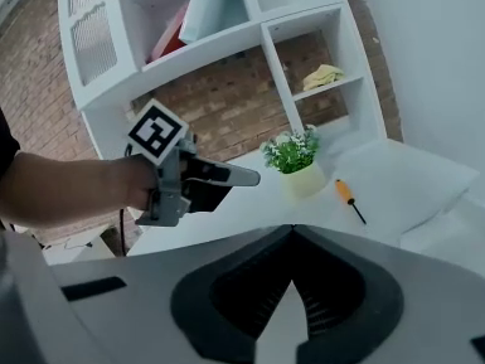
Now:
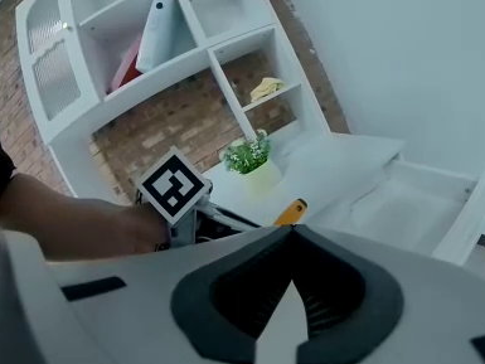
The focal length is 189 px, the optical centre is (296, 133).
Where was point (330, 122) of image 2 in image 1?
[387, 126]
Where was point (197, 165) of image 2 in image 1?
[234, 147]
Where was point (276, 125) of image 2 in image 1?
[324, 117]
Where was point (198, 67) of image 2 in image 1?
[248, 43]
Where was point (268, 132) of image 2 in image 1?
[317, 126]
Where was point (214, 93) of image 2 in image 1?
[263, 74]
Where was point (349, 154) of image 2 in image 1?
[410, 173]
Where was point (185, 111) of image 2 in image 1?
[230, 89]
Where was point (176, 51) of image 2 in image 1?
[226, 22]
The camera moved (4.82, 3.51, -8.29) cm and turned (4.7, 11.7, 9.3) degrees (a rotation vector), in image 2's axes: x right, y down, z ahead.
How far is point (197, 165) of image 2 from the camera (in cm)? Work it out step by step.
Same point in image 1: (234, 147)
Lens distortion: too large to triangulate
Estimated depth ≈ 86.0 cm
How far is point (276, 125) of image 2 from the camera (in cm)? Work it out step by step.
Same point in image 1: (324, 117)
Lens distortion: small
Without the rotation = (324, 117) rotated by (-4.7, -11.7, -9.3) degrees = (284, 131)
Disparity in x = 284 - 276 = 8 px, too small to triangulate
Estimated depth ≈ 101.1 cm
